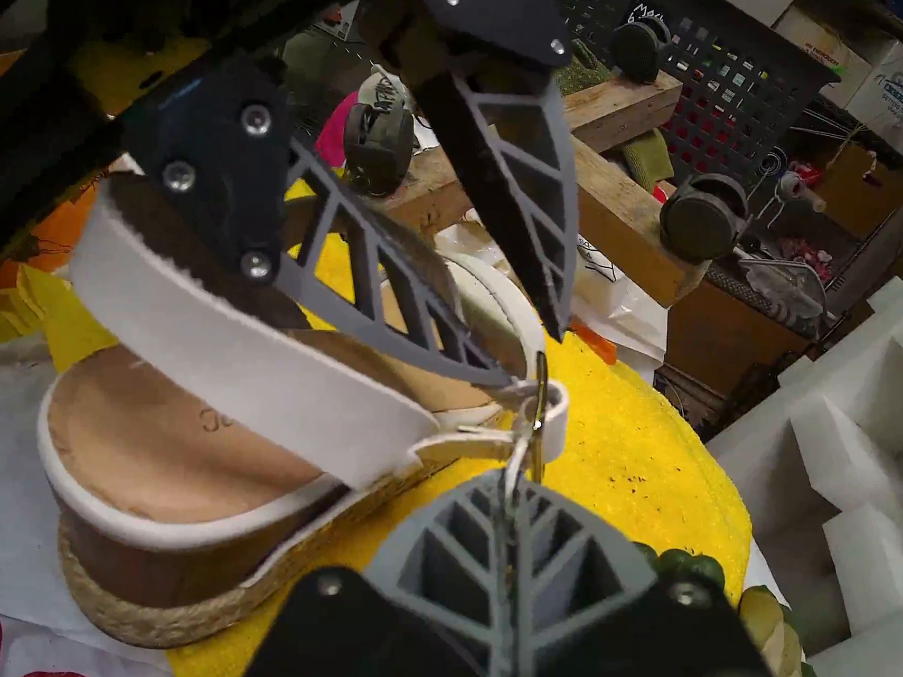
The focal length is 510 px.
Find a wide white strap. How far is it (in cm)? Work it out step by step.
Pixel: (281, 388)
Opposite edges: (80, 238), (398, 466)
Apparent size = √((398 - 80)² + (466 - 238)²) = 391 px
Actual size ≈ 7.5 cm
Depth = focal length × actual size / apparent size = 510 × 7.5 / 391 = 9.8 cm
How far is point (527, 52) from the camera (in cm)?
10.4
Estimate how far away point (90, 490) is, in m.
0.080
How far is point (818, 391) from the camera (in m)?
0.995
